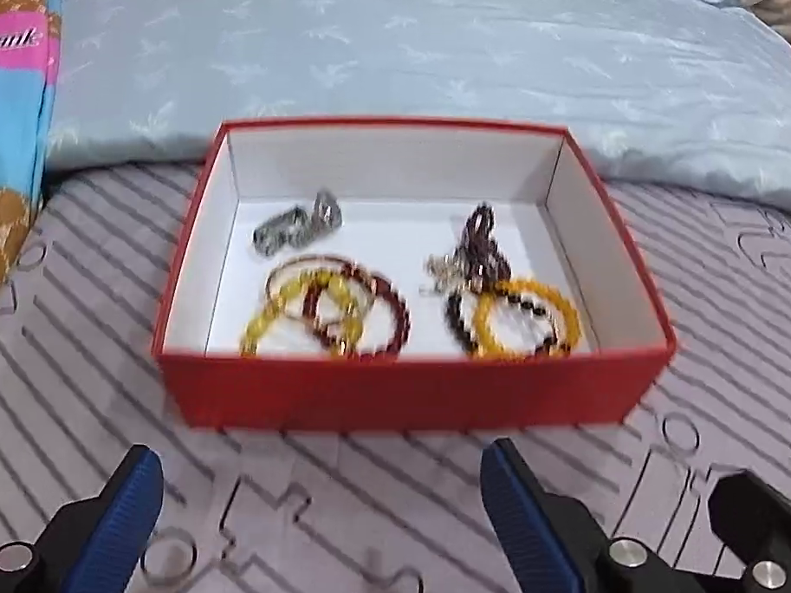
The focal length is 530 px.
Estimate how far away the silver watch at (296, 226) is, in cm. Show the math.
True size ~ 6.2 cm
Opposite edges: (254, 250), (338, 204)
Apparent size = sqrt((338 - 254)**2 + (250 - 204)**2) = 96 px
Distance = focal length * true size / apparent size = 530 * 6.2 / 96 = 34.2 cm
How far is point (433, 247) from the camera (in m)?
0.33
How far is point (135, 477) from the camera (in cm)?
10.1
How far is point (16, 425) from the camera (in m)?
0.25
